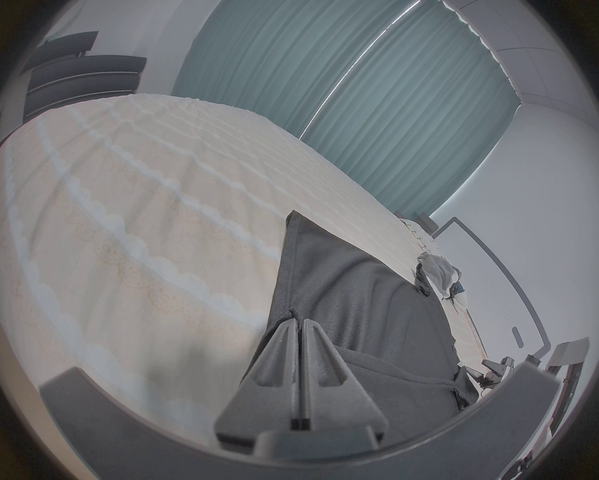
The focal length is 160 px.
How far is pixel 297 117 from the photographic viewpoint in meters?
1.33

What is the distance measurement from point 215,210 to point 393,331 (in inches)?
10.87

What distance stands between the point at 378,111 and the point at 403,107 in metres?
0.25

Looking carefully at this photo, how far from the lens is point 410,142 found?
1247mm

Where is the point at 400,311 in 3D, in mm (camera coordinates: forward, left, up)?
(235, -173, -122)

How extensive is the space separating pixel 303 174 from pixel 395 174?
59.73 inches

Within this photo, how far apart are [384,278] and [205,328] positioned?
0.901ft

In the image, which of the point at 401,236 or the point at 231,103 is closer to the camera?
the point at 401,236

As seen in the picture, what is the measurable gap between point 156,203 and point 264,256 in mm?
120

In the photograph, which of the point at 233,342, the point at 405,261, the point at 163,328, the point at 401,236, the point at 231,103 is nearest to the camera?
the point at 163,328

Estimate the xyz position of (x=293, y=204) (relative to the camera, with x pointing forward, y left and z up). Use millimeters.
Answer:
(281, 11, 64)

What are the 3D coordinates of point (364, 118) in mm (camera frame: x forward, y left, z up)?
(1229, -609, 1137)

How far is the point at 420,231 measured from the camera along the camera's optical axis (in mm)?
1233

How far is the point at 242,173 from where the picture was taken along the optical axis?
0.25 metres

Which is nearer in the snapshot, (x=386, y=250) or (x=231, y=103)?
(x=386, y=250)

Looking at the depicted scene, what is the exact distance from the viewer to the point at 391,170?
146.0 cm

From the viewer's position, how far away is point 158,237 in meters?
0.10

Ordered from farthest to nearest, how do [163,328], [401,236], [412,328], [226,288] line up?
[401,236] → [412,328] → [226,288] → [163,328]

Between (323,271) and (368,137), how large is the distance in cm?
166.6

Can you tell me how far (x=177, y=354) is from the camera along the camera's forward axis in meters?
0.07

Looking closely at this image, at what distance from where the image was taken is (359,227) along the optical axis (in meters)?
0.42

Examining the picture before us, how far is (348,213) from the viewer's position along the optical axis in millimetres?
437

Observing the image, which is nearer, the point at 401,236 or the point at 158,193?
the point at 158,193
